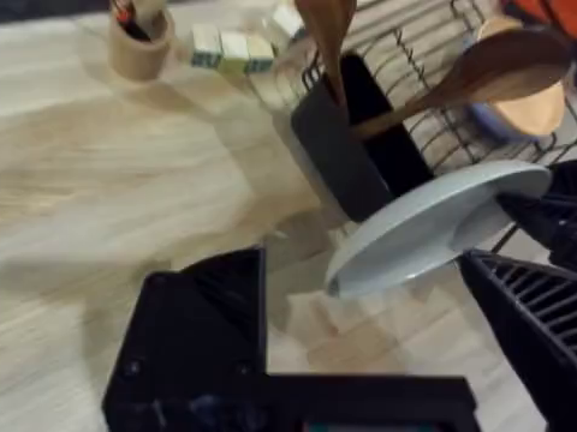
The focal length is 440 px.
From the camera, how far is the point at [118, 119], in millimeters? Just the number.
433
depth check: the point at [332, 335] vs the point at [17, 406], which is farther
point at [332, 335]
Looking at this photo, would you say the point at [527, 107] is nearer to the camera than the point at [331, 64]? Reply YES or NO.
NO
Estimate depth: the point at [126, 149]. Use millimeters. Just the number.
429
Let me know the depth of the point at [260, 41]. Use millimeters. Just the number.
494
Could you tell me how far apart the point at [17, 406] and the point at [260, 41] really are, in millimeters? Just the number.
426
